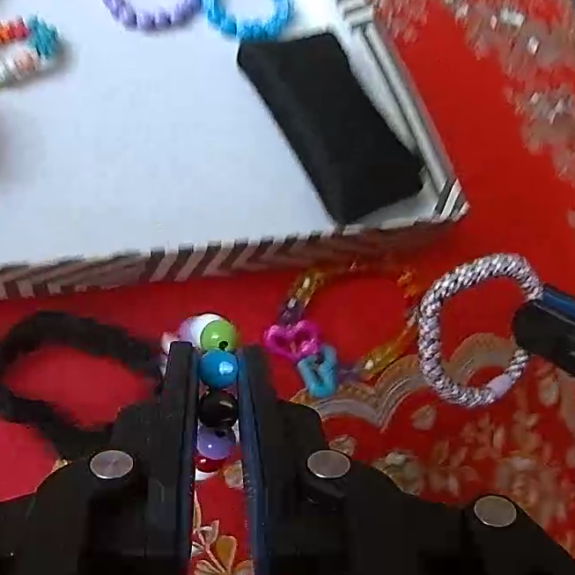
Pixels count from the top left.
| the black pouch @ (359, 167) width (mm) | 45 |
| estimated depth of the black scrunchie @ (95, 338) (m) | 0.204 |
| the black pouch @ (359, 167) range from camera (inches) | 9.3 |
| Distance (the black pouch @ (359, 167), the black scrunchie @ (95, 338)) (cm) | 13.5 |
